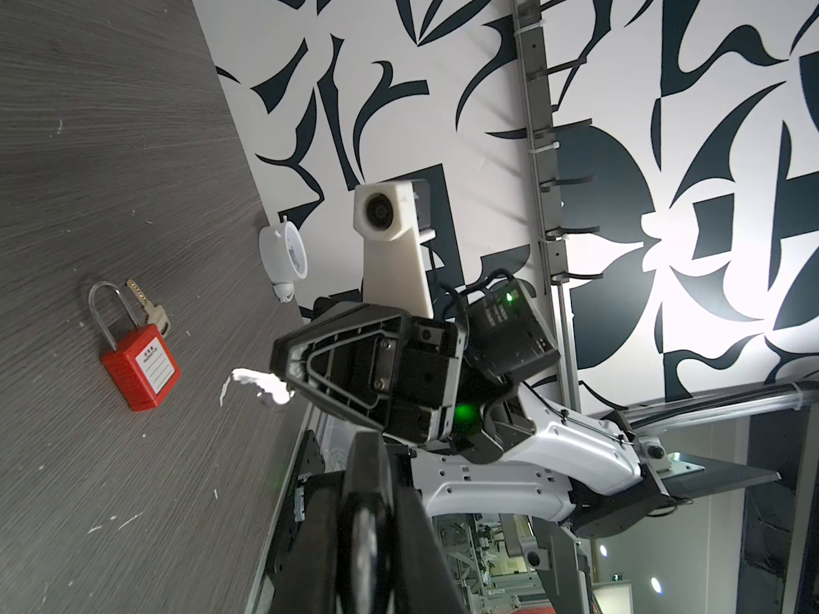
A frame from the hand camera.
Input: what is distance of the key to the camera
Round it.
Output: 32 cm
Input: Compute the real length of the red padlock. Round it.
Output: 9 cm
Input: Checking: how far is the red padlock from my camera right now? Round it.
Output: 27 cm
